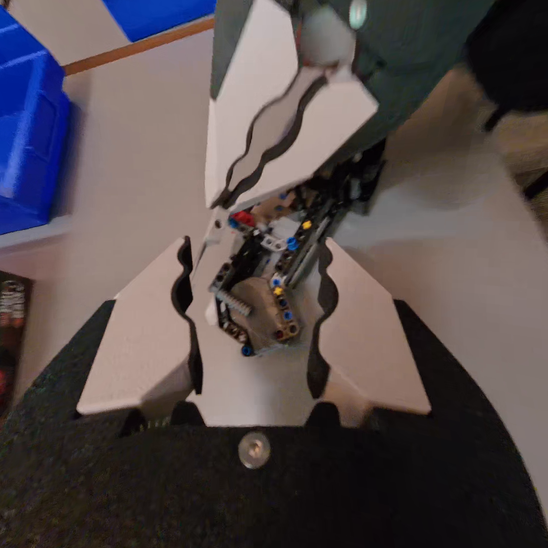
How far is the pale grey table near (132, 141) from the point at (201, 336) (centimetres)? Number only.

23.8

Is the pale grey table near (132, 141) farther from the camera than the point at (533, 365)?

Yep.

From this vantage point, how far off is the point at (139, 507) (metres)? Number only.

0.043

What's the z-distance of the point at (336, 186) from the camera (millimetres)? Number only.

182

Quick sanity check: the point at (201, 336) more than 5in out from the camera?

Yep.

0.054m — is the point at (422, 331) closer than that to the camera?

Nope.

